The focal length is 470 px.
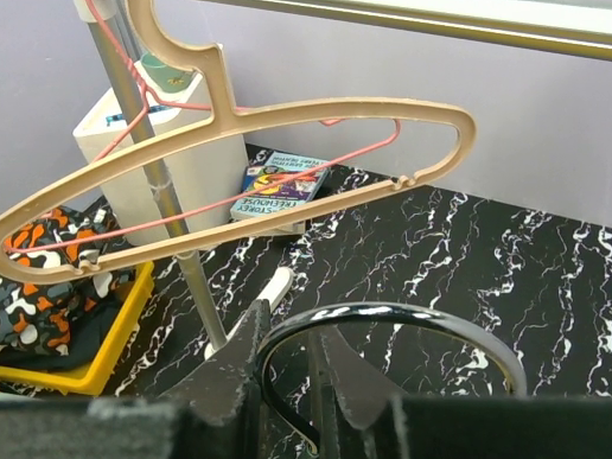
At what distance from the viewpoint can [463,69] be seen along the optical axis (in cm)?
76.6

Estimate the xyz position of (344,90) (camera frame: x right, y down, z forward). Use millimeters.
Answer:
(73, -263, 899)

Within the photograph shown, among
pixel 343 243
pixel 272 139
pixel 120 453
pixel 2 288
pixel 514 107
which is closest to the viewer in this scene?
pixel 120 453

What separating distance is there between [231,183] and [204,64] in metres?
0.639

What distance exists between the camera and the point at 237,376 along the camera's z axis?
8.6 cm

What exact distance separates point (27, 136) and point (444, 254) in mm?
836

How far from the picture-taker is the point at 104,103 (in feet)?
2.663

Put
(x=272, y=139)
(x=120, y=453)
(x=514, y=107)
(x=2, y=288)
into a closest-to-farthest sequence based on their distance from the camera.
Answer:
1. (x=120, y=453)
2. (x=2, y=288)
3. (x=514, y=107)
4. (x=272, y=139)

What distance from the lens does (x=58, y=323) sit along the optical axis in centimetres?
68.2

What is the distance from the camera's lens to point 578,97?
71.4cm

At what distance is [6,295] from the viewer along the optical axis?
665mm

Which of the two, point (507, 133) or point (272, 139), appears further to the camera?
point (272, 139)

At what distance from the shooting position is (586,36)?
7.11 inches

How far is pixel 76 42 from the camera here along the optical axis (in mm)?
959

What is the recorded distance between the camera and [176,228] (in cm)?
47.7

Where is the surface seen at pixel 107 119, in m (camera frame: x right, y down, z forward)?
(-0.330, -0.183, 0.772)

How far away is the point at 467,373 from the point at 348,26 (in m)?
0.593

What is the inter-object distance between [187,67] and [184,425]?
11.16 inches

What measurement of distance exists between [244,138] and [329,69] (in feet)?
1.014

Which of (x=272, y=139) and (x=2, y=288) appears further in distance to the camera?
(x=272, y=139)

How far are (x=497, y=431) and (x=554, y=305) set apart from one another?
2.613ft

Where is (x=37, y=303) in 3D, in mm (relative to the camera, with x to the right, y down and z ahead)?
(-394, 108, 664)

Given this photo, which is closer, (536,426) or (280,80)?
(536,426)
